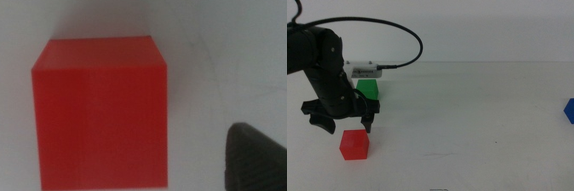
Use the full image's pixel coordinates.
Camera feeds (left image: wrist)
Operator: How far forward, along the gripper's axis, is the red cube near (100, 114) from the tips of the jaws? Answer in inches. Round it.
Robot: 1 inch
